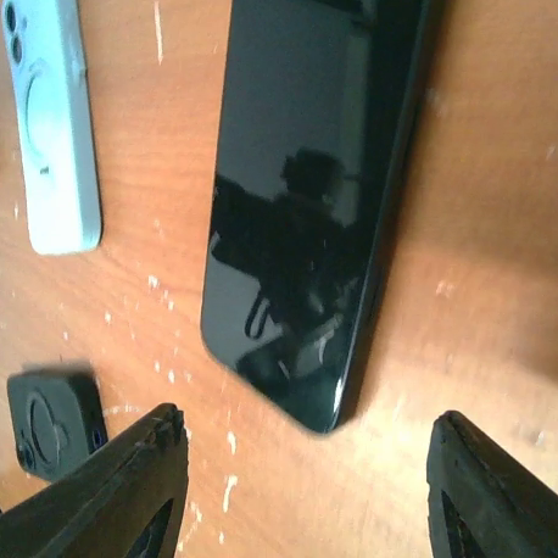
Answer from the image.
How far in the gripper's pointing direction does the phone near column 330, row 55 lie beyond the fingertips? Answer in centimetres. Something like 7 cm.
pointing at the phone near column 330, row 55: required horizontal and vertical move
Answer in centimetres. Slide 0 cm to the right and 6 cm up.
